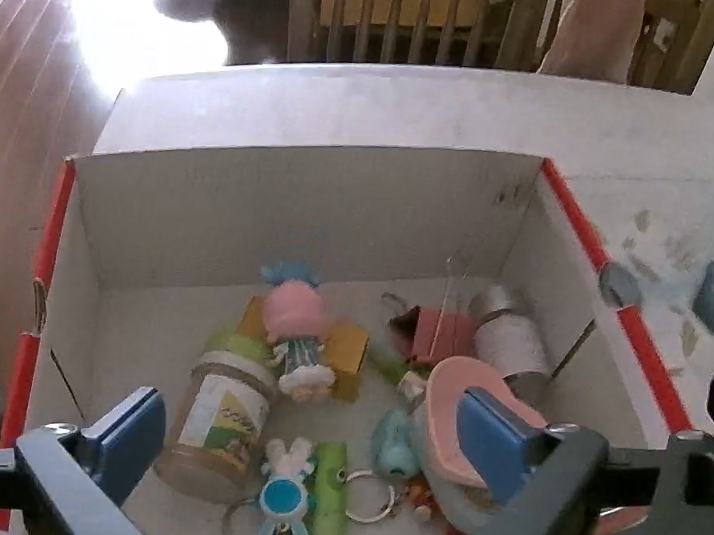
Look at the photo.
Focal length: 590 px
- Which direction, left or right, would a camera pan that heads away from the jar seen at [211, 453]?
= right
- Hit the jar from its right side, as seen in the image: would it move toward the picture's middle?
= no
